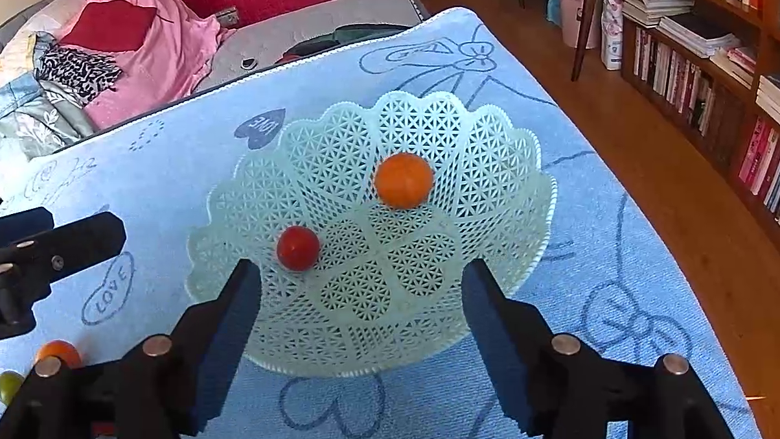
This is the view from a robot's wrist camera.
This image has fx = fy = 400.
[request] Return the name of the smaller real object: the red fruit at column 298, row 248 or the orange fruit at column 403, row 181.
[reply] The red fruit.
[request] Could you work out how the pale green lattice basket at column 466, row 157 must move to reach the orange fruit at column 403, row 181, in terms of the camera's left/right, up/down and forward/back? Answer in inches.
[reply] 1.8 inches left, 0.6 inches down, 0.3 inches back.
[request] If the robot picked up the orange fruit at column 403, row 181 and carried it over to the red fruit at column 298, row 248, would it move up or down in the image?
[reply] Down.
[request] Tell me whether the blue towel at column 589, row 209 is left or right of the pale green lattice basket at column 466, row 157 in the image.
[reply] Right.
